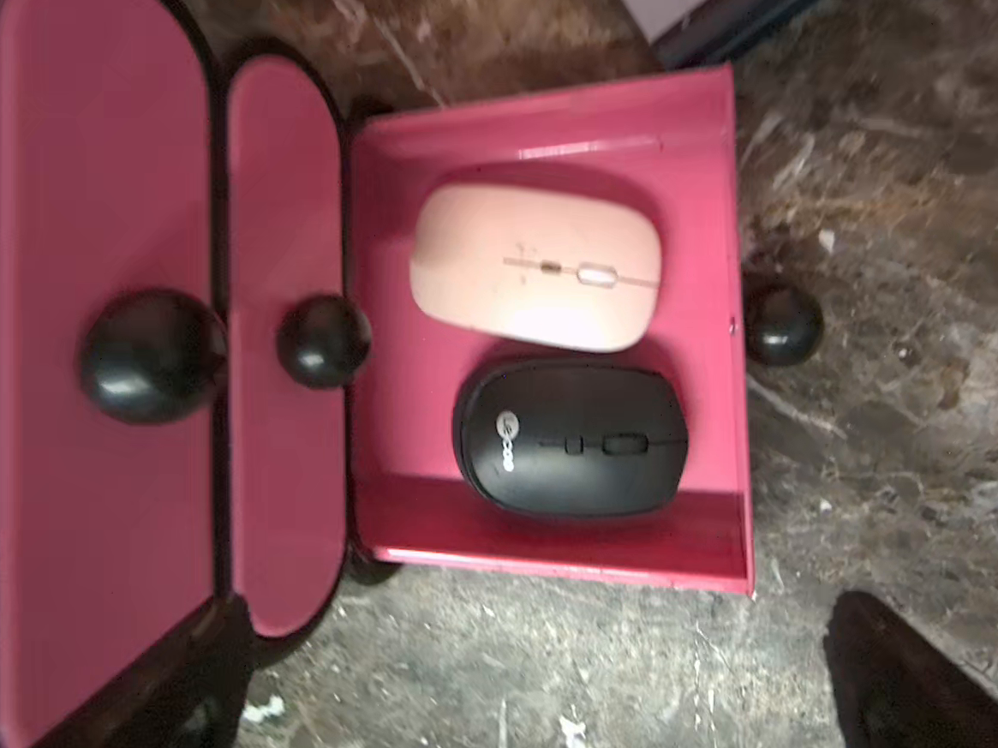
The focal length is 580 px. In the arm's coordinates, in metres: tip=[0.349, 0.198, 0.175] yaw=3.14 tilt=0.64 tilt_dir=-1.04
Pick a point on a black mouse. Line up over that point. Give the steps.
Black mouse: at (568, 434)
Spot straight below the gripper: (663, 458)
Gap right in the picture ≈ -0.034 m
Gap up in the picture ≈ 0.008 m
Picture right, in the arm's axes = (cos(yaw), sin(yaw)) = (cos(3.14), sin(3.14)) = (-1.000, 0.002)
Picture up, in the arm's axes = (-sin(yaw), cos(yaw)) = (-0.002, -1.000)
Move = gap right * picture right + gap up * picture up = -0.034 * (-1.000, 0.002) + 0.008 * (-0.002, -1.000) = (0.034, -0.008) m
Goal = tip + move = (0.349, 0.198) + (0.034, -0.008) = (0.383, 0.190) m
Distance to move = sqrt(0.034^2 + (-0.008)^2) = 0.035 m
Lined up before the move (within 0.02 m)? 0.035 >= 0.02, so no
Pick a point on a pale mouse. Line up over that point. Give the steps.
Pale mouse: at (539, 266)
Spot straight below the gripper: (663, 458)
Gap right in the picture ≈ -0.046 m
Gap up in the picture ≈ 0.070 m
Picture right, in the arm's axes = (cos(yaw), sin(yaw)) = (cos(3.14), sin(3.14)) = (-1.000, 0.002)
Picture up, in the arm's axes = (-sin(yaw), cos(yaw)) = (-0.002, -1.000)
Move = gap right * picture right + gap up * picture up = -0.046 * (-1.000, 0.002) + 0.070 * (-0.002, -1.000) = (0.046, -0.070) m
Goal = tip + move = (0.349, 0.198) + (0.046, -0.070) = (0.395, 0.128) m
Distance to move = sqrt(0.046^2 + (-0.070)^2) = 0.084 m
Lined up before the move (within 0.02 m)? 0.084 >= 0.02, so no
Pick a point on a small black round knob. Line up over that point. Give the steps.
Small black round knob: at (157, 345)
Spot straight below the gripper: (663, 458)
Gap right in the picture ≈ -0.092 m
Gap up in the picture ≈ 0.041 m
Picture right, in the arm's axes = (cos(yaw), sin(yaw)) = (cos(3.14), sin(3.14)) = (-1.000, 0.002)
Picture up, in the arm's axes = (-sin(yaw), cos(yaw)) = (-0.002, -1.000)
Move = gap right * picture right + gap up * picture up = -0.092 * (-1.000, 0.002) + 0.041 * (-0.002, -1.000) = (0.092, -0.041) m
Goal = tip + move = (0.349, 0.198) + (0.092, -0.041) = (0.441, 0.157) m
Distance to move = sqrt(0.092^2 + (-0.041)^2) = 0.101 m
Lined up before the move (within 0.02 m)? 0.101 >= 0.02, so no
